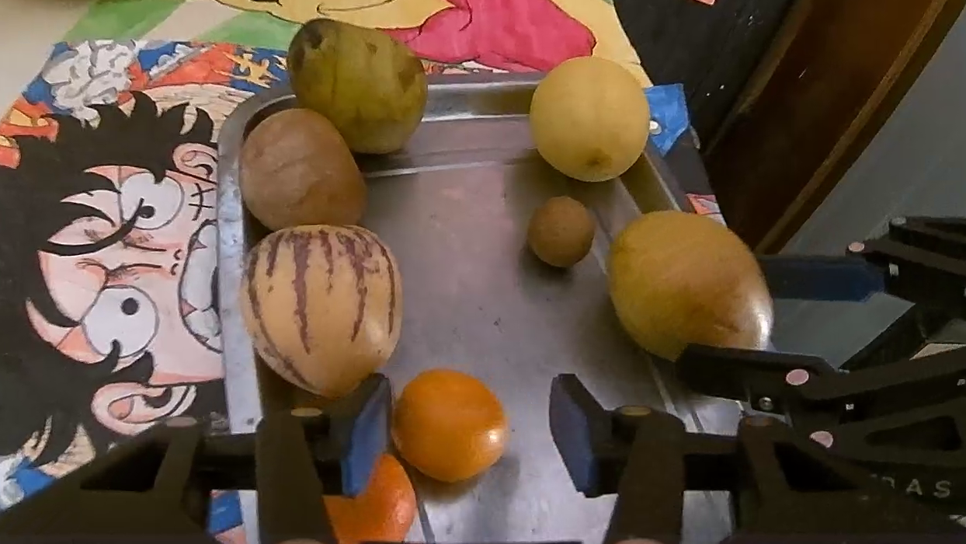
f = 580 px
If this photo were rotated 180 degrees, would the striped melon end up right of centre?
yes
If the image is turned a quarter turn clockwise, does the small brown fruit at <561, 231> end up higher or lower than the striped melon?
lower
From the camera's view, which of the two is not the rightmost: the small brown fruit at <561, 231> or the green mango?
the green mango
